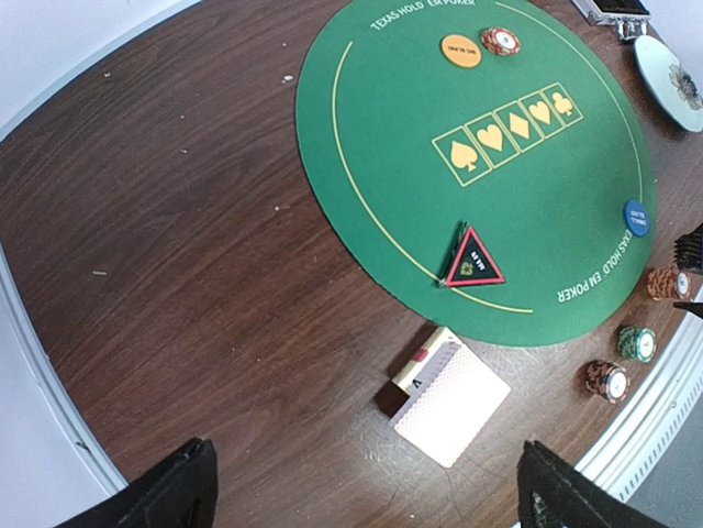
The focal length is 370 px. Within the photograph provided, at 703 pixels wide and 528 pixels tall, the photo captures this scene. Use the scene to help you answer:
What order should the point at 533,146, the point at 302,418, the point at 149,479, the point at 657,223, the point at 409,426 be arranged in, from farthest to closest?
the point at 657,223 > the point at 533,146 > the point at 302,418 > the point at 409,426 > the point at 149,479

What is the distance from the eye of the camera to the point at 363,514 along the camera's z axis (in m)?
0.300

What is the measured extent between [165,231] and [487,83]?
37.6 cm

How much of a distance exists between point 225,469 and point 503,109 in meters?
0.466

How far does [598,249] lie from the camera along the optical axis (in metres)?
0.367

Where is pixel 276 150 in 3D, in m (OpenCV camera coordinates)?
(-0.079, -0.117, 0.326)

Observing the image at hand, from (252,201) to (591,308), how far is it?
0.371 metres

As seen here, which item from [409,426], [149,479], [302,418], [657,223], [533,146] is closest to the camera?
[149,479]

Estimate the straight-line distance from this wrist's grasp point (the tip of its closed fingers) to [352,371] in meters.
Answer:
0.223

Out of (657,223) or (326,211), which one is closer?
(326,211)

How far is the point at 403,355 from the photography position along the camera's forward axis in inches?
12.68

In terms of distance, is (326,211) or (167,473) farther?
(326,211)

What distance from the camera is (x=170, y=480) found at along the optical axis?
7.0 cm

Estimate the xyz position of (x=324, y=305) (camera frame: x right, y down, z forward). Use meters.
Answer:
(-0.031, 0.026, 0.317)

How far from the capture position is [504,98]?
0.371m

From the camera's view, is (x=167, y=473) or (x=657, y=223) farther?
(x=657, y=223)

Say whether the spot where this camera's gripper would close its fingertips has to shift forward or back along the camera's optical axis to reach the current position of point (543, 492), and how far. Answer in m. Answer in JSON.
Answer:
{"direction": "back", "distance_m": 0.018}

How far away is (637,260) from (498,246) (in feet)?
0.711

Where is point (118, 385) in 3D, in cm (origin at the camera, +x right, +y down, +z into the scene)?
(-22.4, 10.1, 28.0)

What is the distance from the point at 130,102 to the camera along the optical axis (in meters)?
0.309

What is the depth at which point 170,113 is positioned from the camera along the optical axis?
0.314 meters

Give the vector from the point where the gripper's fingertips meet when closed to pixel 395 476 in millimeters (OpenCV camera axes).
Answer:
(31, 134, 215)

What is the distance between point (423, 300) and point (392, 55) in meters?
0.265

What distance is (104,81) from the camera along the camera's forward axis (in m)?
0.306

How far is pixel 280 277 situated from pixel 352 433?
151 mm

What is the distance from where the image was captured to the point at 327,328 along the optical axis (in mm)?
315

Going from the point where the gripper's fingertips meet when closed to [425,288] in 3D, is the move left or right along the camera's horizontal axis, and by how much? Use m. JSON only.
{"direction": "right", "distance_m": 0.057}
